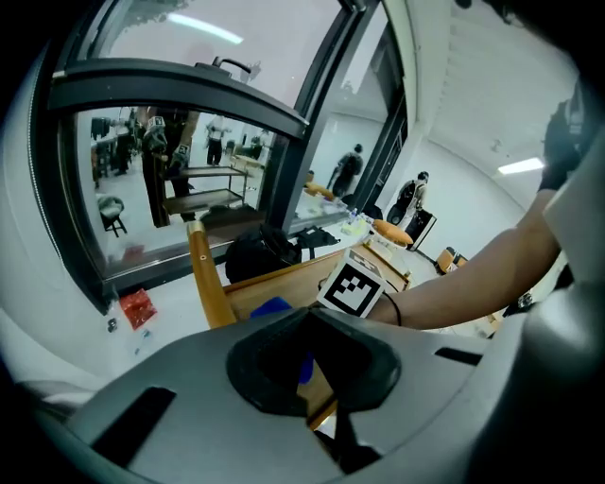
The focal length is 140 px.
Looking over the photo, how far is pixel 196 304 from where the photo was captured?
431mm

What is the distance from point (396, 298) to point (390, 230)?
185.2 centimetres

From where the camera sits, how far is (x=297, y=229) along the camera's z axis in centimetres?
108.8

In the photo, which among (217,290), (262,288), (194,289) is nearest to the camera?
(217,290)

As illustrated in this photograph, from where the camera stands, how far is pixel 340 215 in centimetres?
185.2

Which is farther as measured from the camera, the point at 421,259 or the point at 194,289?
the point at 421,259

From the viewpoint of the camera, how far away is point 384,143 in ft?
5.348

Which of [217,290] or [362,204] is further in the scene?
[362,204]

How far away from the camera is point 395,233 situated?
1.692 metres

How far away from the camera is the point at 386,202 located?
2.696 m

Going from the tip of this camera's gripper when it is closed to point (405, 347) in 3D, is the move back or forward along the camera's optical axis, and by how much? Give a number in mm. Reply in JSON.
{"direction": "back", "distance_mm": 65}

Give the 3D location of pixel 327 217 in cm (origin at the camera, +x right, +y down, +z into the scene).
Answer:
(24.2, -24.6, 156.6)

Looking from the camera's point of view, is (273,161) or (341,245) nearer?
(273,161)

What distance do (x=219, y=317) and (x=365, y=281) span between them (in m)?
0.165

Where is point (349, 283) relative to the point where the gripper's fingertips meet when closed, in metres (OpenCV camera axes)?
(0.045, -0.001, 0.056)

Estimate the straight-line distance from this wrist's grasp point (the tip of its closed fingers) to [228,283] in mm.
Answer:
577

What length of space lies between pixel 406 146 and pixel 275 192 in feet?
9.620

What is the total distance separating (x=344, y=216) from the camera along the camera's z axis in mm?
1873

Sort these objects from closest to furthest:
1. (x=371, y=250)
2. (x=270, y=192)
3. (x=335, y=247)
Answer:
(x=371, y=250) < (x=270, y=192) < (x=335, y=247)

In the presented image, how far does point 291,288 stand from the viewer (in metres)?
0.342

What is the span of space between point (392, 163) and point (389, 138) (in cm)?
76.6

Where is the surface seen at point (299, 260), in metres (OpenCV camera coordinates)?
(-0.038, 0.120, 0.820)

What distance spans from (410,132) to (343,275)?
336.4 cm

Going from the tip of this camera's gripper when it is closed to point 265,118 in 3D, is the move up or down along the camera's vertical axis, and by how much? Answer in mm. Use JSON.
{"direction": "up", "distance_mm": 487}

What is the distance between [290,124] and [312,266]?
0.572 meters

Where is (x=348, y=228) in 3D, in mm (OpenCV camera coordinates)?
(473, -129, 1546)

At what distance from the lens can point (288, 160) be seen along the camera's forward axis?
25.92 inches
